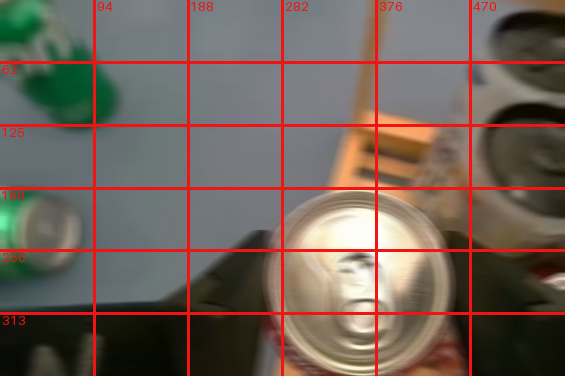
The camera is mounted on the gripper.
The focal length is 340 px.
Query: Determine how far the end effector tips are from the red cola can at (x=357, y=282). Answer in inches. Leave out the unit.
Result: 0.6
